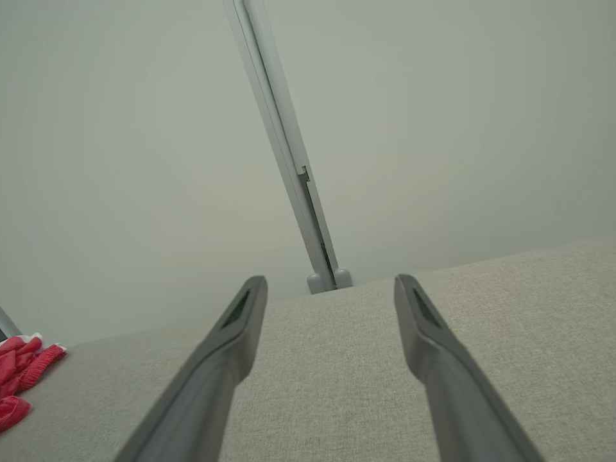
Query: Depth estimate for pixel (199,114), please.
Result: around 69.7 centimetres
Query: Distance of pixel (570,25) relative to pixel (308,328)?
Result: around 70.0 centimetres
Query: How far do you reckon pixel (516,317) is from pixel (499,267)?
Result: around 12.1 centimetres
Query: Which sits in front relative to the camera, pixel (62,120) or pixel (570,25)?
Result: pixel (570,25)
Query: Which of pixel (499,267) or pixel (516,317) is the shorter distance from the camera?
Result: pixel (516,317)
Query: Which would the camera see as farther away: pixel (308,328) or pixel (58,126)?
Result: pixel (58,126)
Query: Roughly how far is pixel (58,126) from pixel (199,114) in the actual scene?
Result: around 33.5 centimetres
